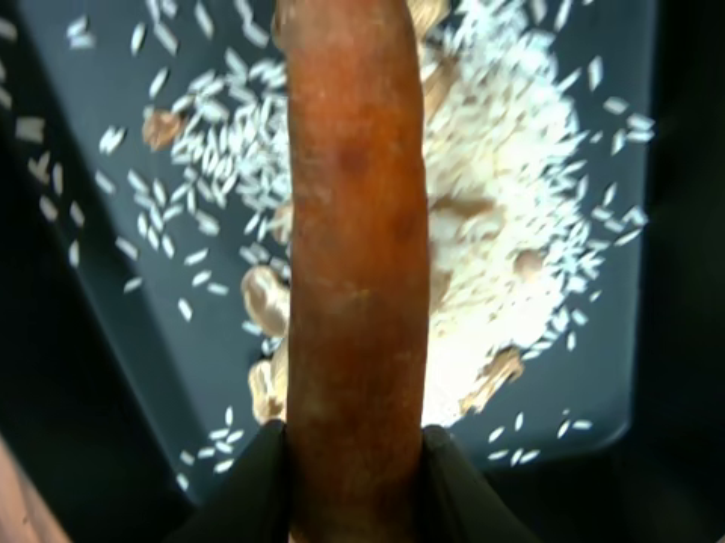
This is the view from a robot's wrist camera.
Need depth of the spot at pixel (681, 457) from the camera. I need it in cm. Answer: roughly 15.6cm
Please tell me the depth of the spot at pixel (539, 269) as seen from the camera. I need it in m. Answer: roughly 0.142m
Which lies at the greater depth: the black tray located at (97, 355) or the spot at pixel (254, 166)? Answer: the black tray located at (97, 355)
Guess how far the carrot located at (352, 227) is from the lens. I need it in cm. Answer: roughly 7.9cm
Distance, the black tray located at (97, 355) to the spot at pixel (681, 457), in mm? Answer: roughly 187mm
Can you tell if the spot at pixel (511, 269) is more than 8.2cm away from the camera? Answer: yes
